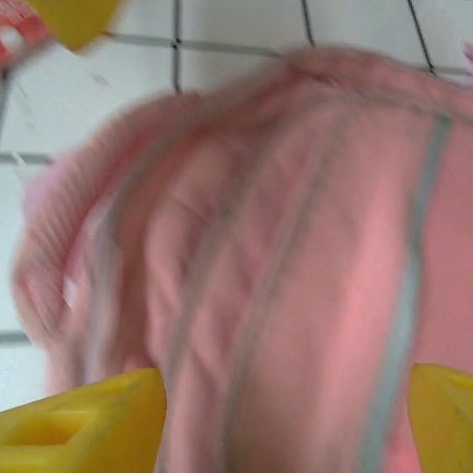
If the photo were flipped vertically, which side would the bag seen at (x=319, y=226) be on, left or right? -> right
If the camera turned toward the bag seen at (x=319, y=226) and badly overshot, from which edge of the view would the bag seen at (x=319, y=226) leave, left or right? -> left
